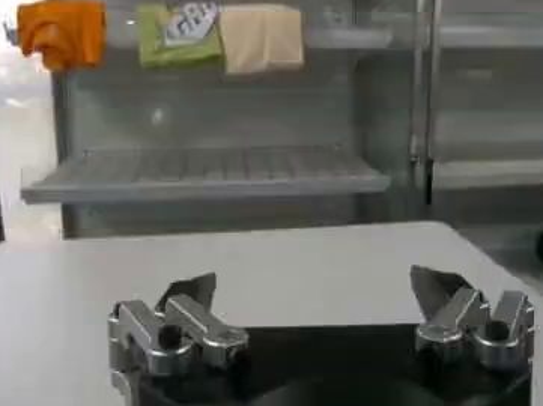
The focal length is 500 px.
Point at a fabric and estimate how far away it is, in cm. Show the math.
Location: (60, 23)
Opposite edges: (18, 34), (104, 34)
Apparent size = 104 - 18 = 86 px
Actual size ≈ 18.7 cm
Depth = focal length × actual size / apparent size = 500 × 18.7 / 86 = 108.7 cm
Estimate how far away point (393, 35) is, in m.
1.26
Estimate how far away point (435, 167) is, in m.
1.41
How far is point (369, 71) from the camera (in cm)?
152.4
